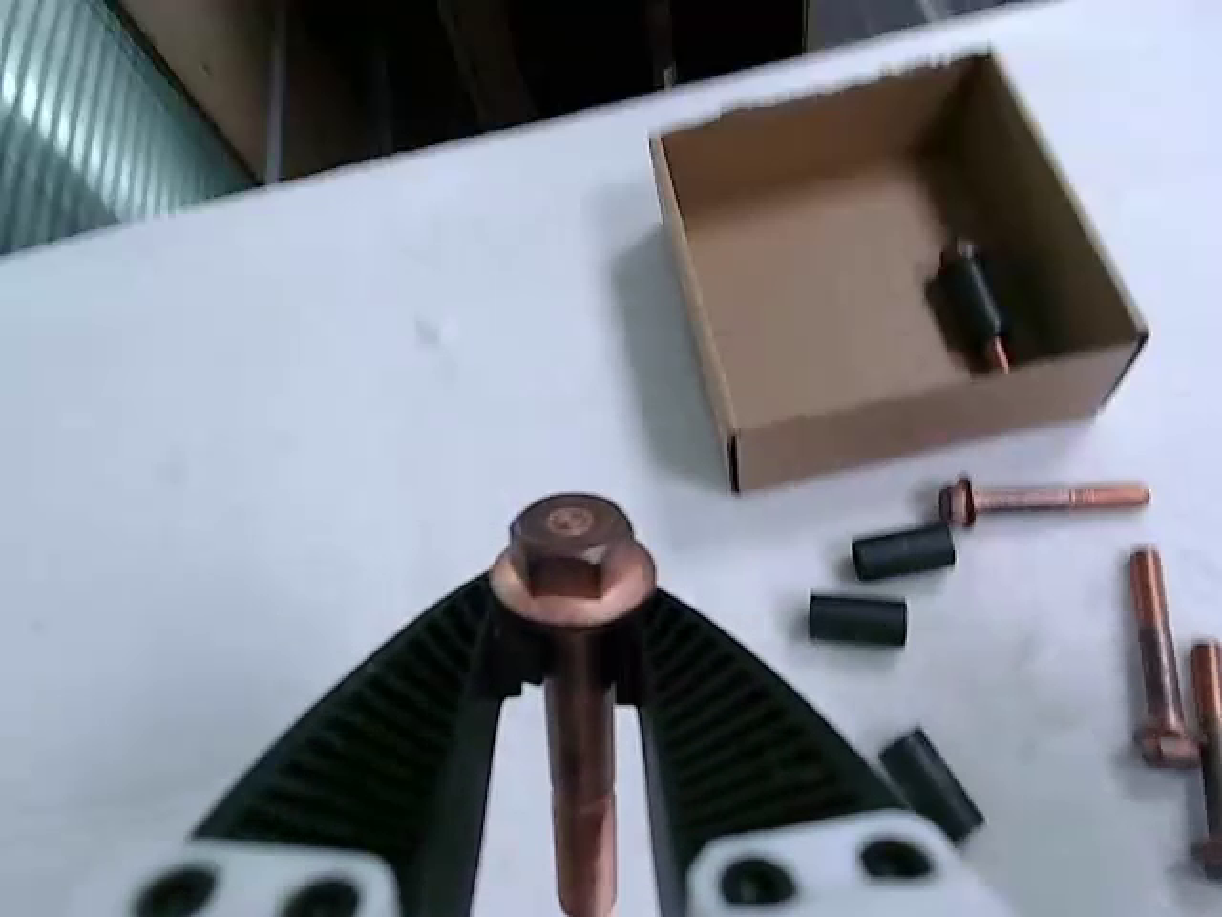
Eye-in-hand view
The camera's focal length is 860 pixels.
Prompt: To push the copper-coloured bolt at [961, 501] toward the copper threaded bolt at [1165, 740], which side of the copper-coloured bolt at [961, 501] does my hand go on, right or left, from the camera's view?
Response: Left.

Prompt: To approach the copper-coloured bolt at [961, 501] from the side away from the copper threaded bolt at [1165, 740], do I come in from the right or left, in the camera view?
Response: Left.

